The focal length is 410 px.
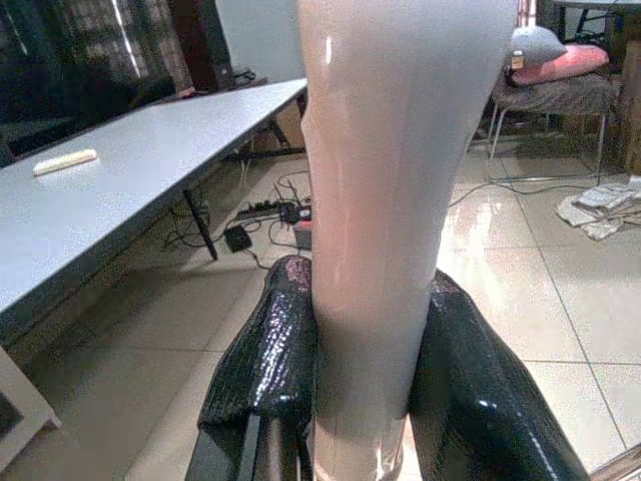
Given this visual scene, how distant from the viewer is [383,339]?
6.7 centimetres

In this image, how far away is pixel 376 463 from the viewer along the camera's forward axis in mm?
90

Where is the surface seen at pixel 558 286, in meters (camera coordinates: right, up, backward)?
(0.658, -0.127, -1.162)

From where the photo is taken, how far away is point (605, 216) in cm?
136.7

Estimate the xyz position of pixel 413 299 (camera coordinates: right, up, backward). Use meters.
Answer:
(0.014, -0.009, -0.065)

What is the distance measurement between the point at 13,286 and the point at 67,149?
77.5 centimetres

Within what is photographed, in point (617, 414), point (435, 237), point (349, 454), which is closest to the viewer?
point (435, 237)

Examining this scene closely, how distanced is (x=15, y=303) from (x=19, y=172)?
2.232 feet

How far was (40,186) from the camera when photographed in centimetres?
76.2

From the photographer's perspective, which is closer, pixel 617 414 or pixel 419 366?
pixel 419 366

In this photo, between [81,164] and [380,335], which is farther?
[81,164]

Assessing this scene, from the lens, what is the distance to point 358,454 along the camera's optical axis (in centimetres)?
8.7

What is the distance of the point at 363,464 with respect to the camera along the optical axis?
0.293 feet

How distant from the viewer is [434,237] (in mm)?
61

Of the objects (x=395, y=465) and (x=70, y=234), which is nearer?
(x=395, y=465)

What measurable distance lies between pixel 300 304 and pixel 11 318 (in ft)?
1.512

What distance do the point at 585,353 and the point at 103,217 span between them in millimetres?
1034

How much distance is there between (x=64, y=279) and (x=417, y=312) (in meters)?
0.489

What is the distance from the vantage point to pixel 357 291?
63mm

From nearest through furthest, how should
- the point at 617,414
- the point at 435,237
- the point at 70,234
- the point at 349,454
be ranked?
the point at 435,237 → the point at 349,454 → the point at 70,234 → the point at 617,414

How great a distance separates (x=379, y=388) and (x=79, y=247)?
51.1 centimetres

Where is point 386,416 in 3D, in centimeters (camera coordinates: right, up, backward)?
(1.2, -3.4, -8.0)

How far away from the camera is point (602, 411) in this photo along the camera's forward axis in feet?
2.752
